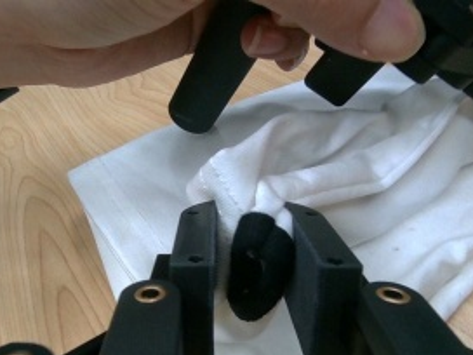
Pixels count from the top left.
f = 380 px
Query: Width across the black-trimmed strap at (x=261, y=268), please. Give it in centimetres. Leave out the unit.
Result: 1.4
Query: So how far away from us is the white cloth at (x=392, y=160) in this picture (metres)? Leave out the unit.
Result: 0.149
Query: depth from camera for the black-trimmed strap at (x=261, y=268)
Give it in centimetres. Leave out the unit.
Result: 8.9
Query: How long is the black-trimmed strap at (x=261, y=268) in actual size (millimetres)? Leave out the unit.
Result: 26
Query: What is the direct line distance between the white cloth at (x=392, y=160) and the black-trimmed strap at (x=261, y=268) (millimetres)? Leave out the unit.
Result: 91
